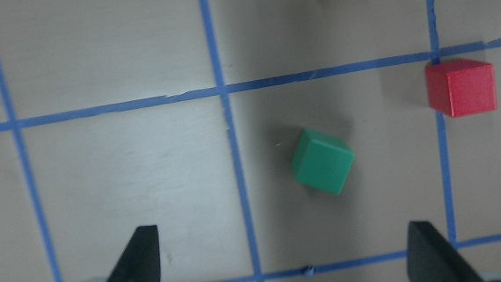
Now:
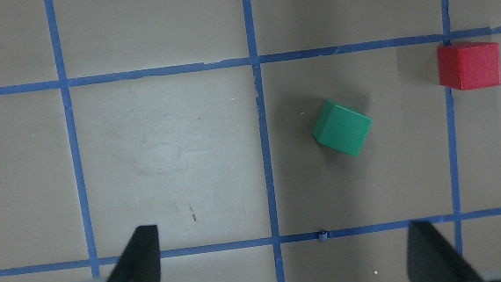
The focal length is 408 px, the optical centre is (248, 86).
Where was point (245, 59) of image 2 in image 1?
[212, 89]
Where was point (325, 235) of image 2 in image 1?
[311, 271]
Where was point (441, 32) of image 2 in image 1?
[429, 49]
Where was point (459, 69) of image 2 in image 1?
[448, 94]
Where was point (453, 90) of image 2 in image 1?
[443, 114]
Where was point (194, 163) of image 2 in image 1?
[164, 203]
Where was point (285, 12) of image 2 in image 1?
[253, 36]
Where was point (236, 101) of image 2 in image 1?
[205, 135]
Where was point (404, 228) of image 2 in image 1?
[395, 260]
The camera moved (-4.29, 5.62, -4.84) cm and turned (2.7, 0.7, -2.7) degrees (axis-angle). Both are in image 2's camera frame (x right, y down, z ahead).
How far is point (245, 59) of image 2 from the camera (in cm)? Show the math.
In image 1: (212, 89)
Lens distortion: small
Corrected for the turn = (212, 89) rotated by (-2.7, -0.7, 2.7) degrees = (206, 106)
Disparity in y = 106 - 59 = 47 px
Pixels from centre = 106 - 86 = 20 px
Depth = (focal length × move down - pixels from centre × move ahead) / disparity = (408 × 5.62 - 20 × (-4.84)) / 47 = (2292.96 - (-96.8)) / 47 = 2389.76 / 47 = 50.8 cm
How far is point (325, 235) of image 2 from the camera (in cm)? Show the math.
In image 1: (311, 271)
Lens distortion: small
Corrected for the turn = (311, 271) rotated by (-2.7, -0.7, 2.7) degrees = (298, 297)
Disparity in y = 297 - 235 = 62 px
Pixels from centre = 297 - 86 = 211 px
Depth = (focal length × move down - pixels from centre × move ahead) / disparity = (408 × 5.62 - 211 × (-4.84)) / 62 = (2292.96 - (-1021.24)) / 62 = 3314.2 / 62 = 53.5 cm
